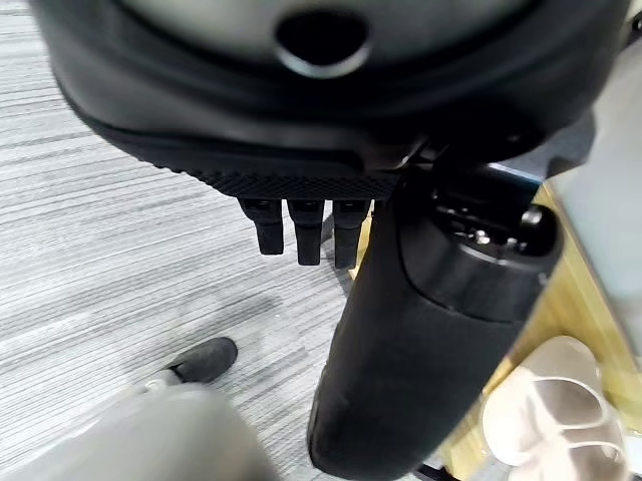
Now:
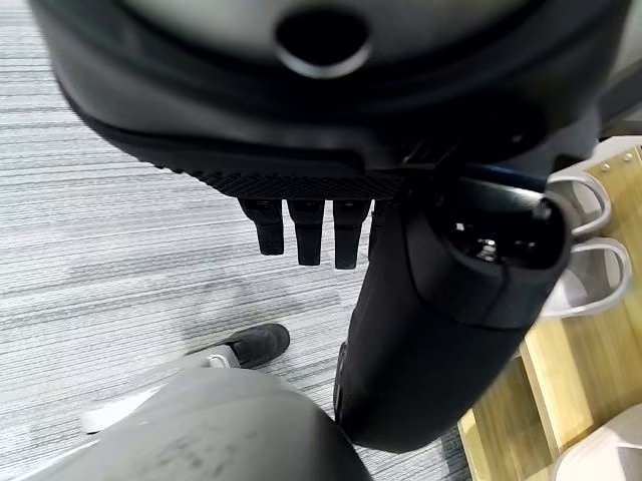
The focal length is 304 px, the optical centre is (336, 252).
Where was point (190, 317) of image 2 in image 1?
[128, 349]
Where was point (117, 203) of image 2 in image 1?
[27, 246]
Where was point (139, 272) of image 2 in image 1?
[64, 313]
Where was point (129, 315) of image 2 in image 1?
[61, 359]
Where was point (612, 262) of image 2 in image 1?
hidden
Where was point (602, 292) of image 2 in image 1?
hidden
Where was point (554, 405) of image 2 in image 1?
hidden
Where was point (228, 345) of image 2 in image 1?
[170, 369]
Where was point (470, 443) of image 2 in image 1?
hidden
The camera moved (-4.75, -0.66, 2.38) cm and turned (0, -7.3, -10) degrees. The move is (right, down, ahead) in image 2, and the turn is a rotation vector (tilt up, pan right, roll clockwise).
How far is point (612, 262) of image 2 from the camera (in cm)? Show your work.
In image 1: hidden, so can't triangulate
Estimated depth ~ 36.1 cm
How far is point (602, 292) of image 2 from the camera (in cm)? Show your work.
In image 1: hidden, so can't triangulate
Estimated depth ~ 37.5 cm
